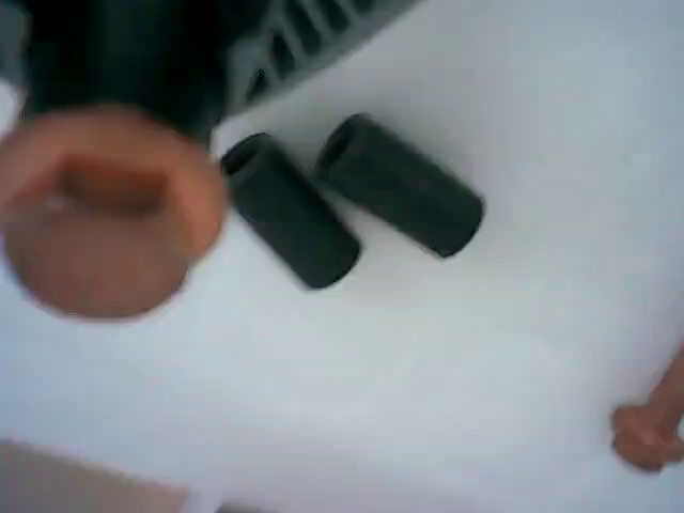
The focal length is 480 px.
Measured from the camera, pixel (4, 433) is 0.195 meters away.
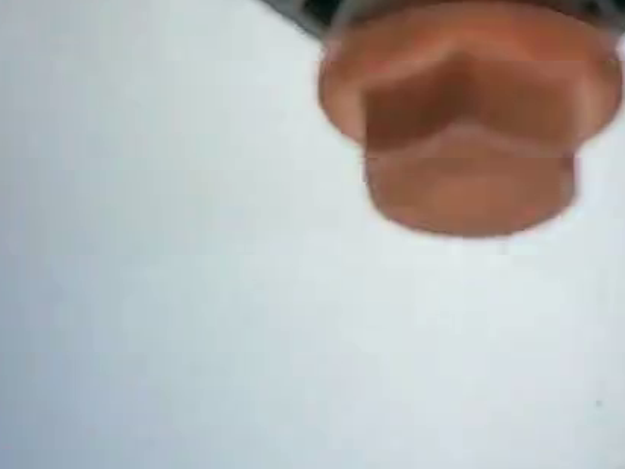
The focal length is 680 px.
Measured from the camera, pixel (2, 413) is 0.215 meters away.
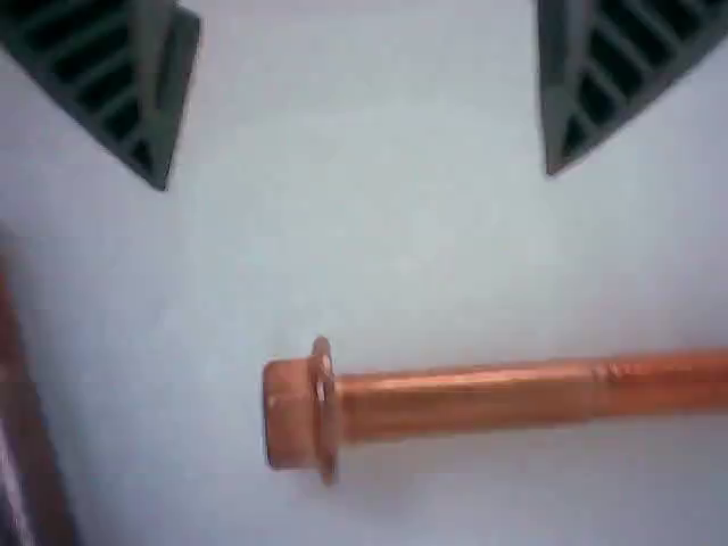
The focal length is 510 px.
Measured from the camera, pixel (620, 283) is 0.199 meters away.
